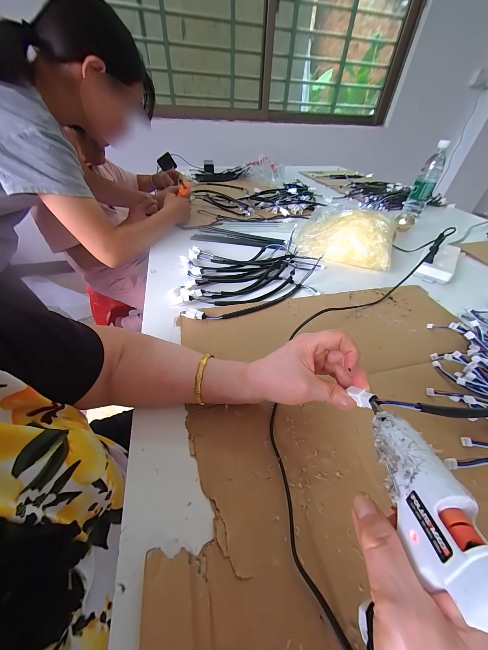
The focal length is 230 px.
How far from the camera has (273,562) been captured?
0.625 feet

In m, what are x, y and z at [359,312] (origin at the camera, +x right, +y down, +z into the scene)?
(0.218, -0.023, 0.434)

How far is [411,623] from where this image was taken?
0.10 m

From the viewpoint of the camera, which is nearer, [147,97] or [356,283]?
[356,283]

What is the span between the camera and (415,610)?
0.10m

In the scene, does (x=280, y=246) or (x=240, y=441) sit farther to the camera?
(x=280, y=246)

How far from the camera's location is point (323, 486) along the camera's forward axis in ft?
0.76

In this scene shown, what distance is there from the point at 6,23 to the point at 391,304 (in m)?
0.93

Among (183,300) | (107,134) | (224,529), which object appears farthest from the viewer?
(107,134)

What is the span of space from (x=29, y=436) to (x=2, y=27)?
0.77m

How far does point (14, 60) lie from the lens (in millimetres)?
440

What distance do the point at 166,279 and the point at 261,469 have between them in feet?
1.40

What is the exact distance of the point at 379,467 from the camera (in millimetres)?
247

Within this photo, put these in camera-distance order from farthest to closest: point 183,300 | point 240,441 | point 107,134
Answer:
point 107,134, point 183,300, point 240,441

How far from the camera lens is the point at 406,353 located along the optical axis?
0.37 m

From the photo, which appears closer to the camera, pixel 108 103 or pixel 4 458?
pixel 4 458

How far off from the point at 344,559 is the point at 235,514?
3.83 inches

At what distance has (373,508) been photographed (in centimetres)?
14.4

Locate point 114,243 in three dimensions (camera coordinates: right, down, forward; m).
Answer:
(-0.313, -0.196, 0.554)

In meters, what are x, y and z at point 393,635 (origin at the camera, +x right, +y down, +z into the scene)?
(0.066, 0.136, 0.101)

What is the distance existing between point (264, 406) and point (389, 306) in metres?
0.34

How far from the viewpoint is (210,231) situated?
703 millimetres

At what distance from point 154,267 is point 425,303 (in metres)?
0.59
